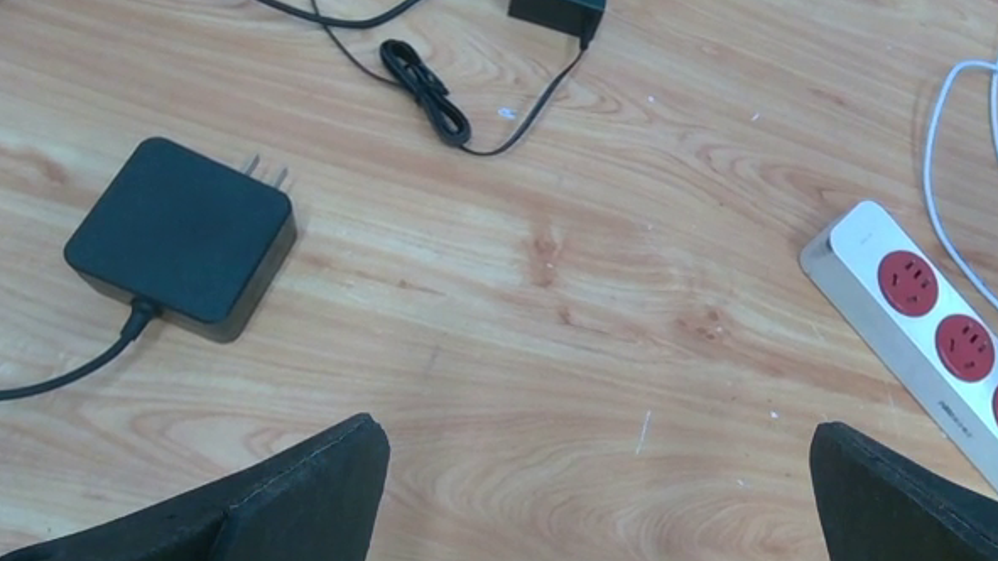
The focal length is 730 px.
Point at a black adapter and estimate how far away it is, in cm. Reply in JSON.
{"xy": [186, 235], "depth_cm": 27.9}
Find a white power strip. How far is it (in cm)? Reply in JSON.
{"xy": [911, 316], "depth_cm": 37.4}
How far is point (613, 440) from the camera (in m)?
0.339
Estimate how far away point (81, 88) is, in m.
0.313
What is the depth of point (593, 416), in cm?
34.0
